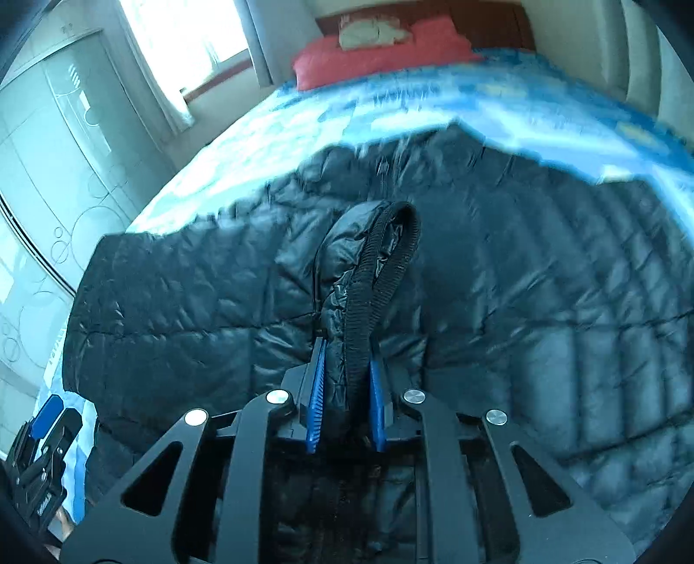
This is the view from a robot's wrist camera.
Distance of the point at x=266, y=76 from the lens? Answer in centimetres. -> 112.3 cm
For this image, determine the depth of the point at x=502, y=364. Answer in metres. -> 0.112 m
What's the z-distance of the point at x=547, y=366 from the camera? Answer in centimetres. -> 10.2 cm
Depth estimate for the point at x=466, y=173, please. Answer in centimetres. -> 20.6 cm
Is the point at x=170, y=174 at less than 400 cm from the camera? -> yes
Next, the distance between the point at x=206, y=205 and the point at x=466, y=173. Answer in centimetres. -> 37.2 cm
